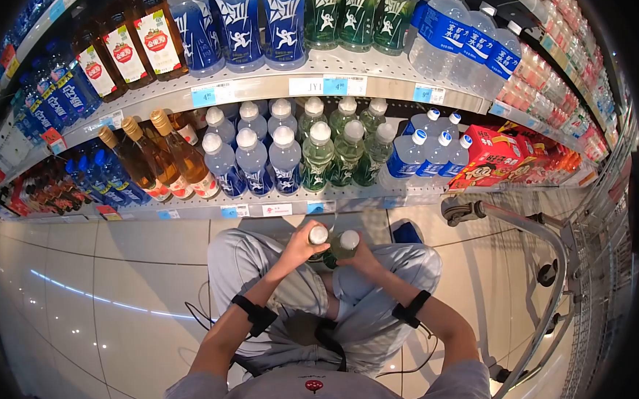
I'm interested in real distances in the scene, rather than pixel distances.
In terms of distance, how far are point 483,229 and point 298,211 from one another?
0.808 meters

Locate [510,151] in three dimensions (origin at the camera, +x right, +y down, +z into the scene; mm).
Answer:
(616, -153, 511)

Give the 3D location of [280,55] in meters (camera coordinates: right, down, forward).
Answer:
(-0.058, -0.226, 0.296)

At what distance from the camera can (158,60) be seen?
0.266 metres

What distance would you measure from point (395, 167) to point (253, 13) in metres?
0.462

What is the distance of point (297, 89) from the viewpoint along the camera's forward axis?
1.164 ft

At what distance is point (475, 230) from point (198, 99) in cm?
103.6

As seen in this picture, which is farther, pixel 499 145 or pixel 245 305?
pixel 499 145

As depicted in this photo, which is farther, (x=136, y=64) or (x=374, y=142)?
(x=374, y=142)

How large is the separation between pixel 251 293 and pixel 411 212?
632 millimetres

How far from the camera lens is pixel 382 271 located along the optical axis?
0.445 meters

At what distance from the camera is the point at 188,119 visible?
57.2 centimetres

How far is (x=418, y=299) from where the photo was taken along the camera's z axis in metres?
0.372

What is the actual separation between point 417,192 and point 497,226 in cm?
60.4

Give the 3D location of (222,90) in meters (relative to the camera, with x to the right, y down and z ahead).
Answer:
(-0.165, -0.189, 0.328)

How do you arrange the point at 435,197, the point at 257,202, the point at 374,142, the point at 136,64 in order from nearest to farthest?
1. the point at 136,64
2. the point at 374,142
3. the point at 257,202
4. the point at 435,197

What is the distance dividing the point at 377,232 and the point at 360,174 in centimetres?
24.1

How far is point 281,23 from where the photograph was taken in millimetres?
248

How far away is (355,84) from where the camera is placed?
361mm

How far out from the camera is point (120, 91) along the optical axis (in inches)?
11.29

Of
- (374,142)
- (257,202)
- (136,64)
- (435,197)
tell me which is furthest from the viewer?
(435,197)

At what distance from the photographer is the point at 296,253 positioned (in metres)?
0.446
